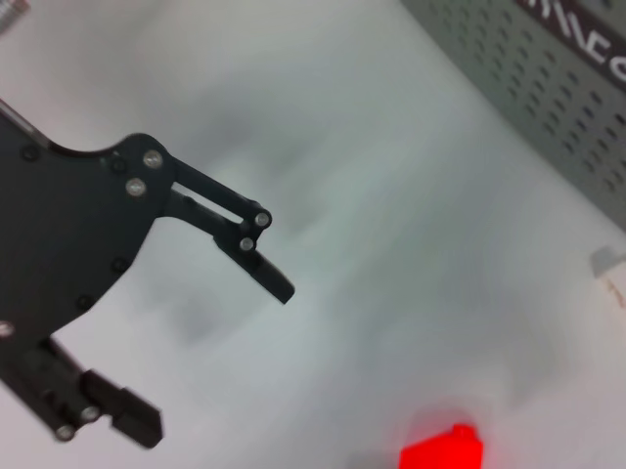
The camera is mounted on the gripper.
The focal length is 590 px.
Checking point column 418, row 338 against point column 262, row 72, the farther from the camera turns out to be point column 262, row 72.
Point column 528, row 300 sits 257 mm from the camera.
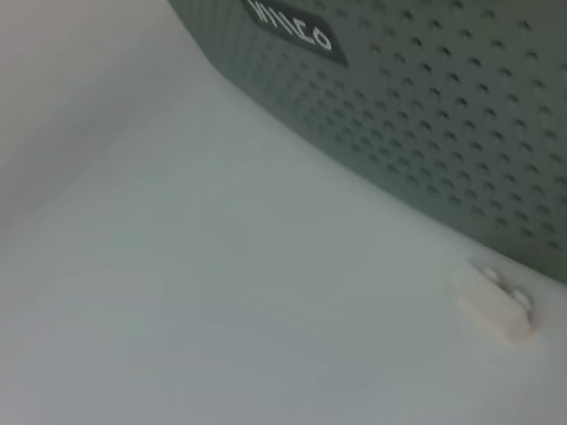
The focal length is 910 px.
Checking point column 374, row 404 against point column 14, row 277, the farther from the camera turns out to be point column 14, row 277.
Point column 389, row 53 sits 284 mm from the camera.
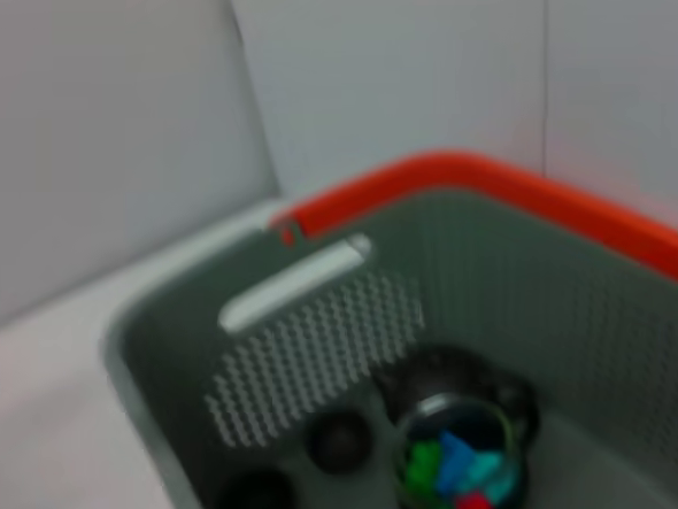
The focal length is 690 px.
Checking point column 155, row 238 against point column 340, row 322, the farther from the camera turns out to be point column 155, row 238.
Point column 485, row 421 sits 424 mm from the camera.
